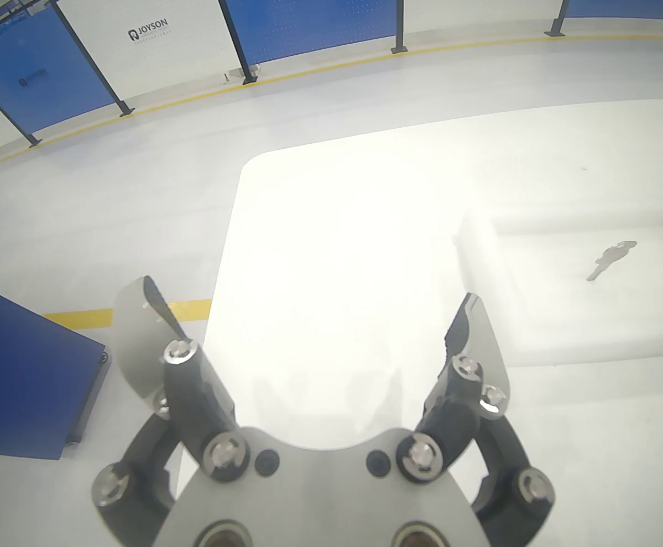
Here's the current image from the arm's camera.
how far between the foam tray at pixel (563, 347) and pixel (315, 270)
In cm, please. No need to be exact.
25
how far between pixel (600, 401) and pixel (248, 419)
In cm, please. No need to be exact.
31
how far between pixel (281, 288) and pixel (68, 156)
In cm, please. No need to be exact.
349
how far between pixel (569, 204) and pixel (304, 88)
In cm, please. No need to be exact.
250
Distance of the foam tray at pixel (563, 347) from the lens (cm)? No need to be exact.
22
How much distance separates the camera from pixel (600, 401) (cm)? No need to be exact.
21
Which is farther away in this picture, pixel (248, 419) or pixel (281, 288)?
pixel (281, 288)
